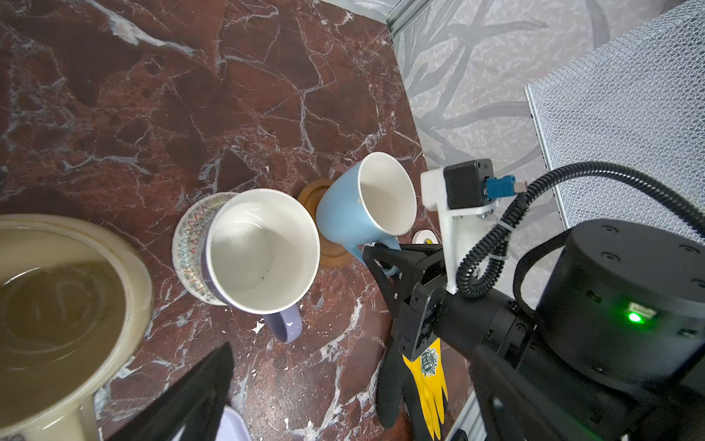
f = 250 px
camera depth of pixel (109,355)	12.5 centimeters
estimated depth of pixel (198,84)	26.1 centimeters
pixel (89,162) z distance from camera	20.0 centimeters
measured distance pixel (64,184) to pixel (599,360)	35.9 centimeters
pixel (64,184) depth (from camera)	18.9 centimeters
